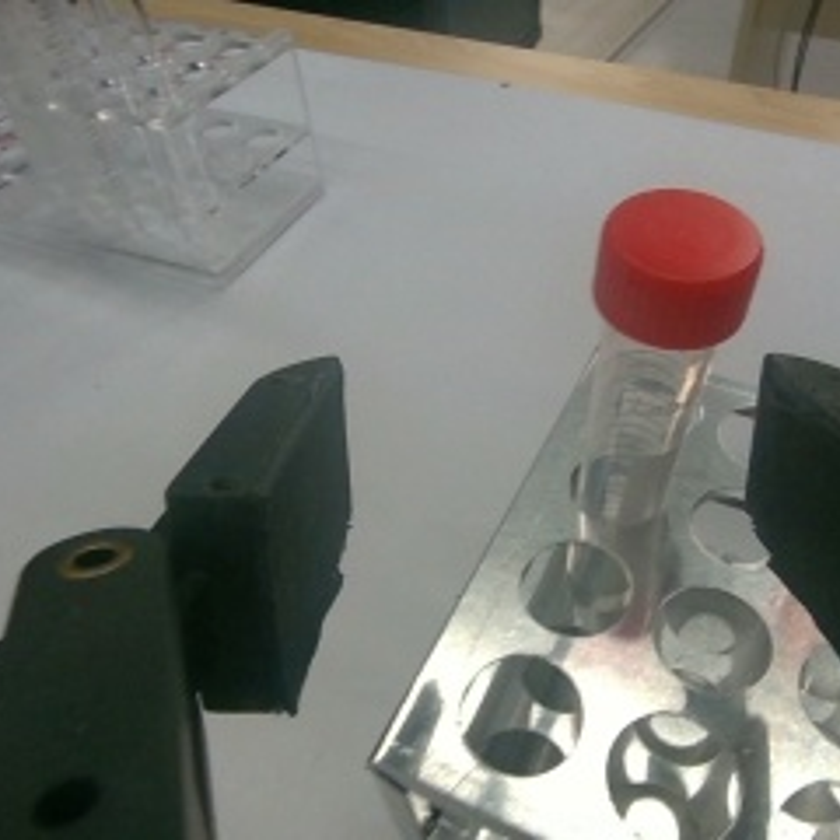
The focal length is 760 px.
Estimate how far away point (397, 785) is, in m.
0.110
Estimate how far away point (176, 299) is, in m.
0.307
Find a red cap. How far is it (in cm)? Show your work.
Pixel: (680, 257)
Edge pixels: (601, 254), (752, 284)
Span in pixels = √((752 − 601)² + (284 − 254)²) = 154 px
Actual span ≈ 1.9 cm
Depth = focal length × actual span ÷ span in pixels = 760 × 1.9 ÷ 154 = 9.4 cm
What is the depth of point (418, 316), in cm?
29.6
